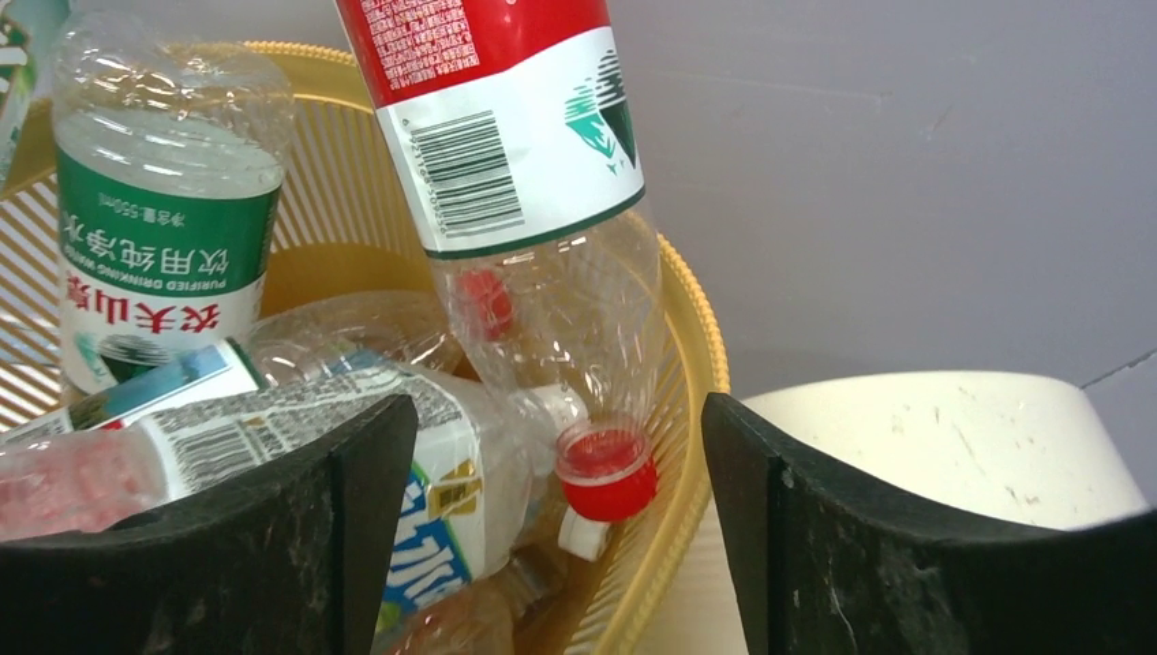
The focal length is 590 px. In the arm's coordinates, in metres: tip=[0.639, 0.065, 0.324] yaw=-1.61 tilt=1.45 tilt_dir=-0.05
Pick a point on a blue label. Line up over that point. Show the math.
Blue label: at (427, 562)
Spot straight below the gripper: (553, 439)
Error right in the picture ≈ -0.032 m
Error up in the picture ≈ -0.033 m
Picture right, in the arm's axes = (cos(yaw), sin(yaw)) = (cos(-1.61), sin(-1.61)) = (-0.039, -0.999)
Picture up, in the arm's axes = (-sin(yaw), cos(yaw)) = (0.999, -0.039)
Move = error right × picture right + error up × picture up = -0.032 × (-0.039, -0.999) + (-0.033) × (0.999, -0.039) = (-0.032, 0.033) m
New position = tip + move = (0.639, 0.065) + (-0.032, 0.033) = (0.607, 0.098) m
Distance to move = √((-0.032)² + 0.033²) = 0.046 m
Already lined up (within 0.02 m)? 0.046 ≥ 0.02, so no
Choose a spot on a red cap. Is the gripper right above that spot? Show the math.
Red cap: at (605, 467)
Spot straight below the gripper: (553, 439)
Error right in the picture ≈ 0.014 m
Error up in the picture ≈ -0.007 m
Picture right, in the arm's axes = (cos(yaw), sin(yaw)) = (cos(-1.61), sin(-1.61)) = (-0.039, -0.999)
Picture up, in the arm's axes = (-sin(yaw), cos(yaw)) = (0.999, -0.039)
Move = error right × picture right + error up × picture up = 0.014 × (-0.039, -0.999) + (-0.007) × (0.999, -0.039) = (-0.008, -0.014) m
New position = tip + move = (0.639, 0.065) + (-0.008, -0.014) = (0.631, 0.051) m
Distance to move = √((-0.008)² + (-0.014)²) = 0.016 m
Lined up (within 0.02 m)? 0.016 < 0.02, so yes
